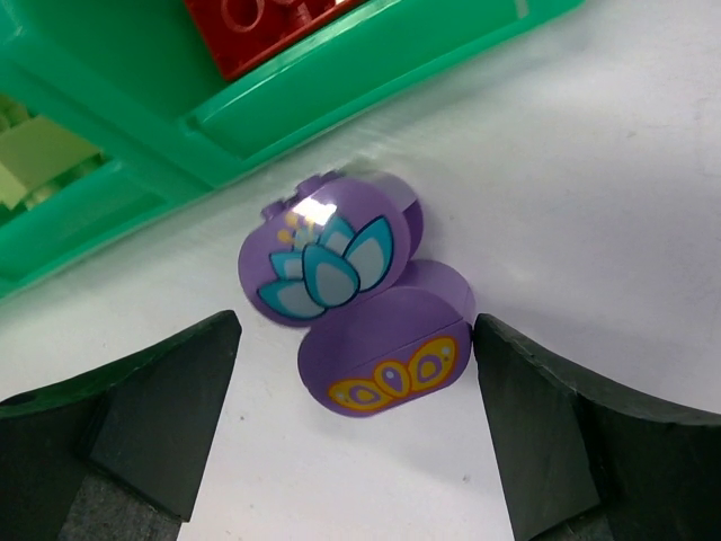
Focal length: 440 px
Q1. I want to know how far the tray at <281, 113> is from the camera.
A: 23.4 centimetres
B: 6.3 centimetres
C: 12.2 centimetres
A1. C

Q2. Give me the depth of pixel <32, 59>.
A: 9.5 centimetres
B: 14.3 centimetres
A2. A

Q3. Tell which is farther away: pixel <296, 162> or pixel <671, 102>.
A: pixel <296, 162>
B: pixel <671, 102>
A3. A

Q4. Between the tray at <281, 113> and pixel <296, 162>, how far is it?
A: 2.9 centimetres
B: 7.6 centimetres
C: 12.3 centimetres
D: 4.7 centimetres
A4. D

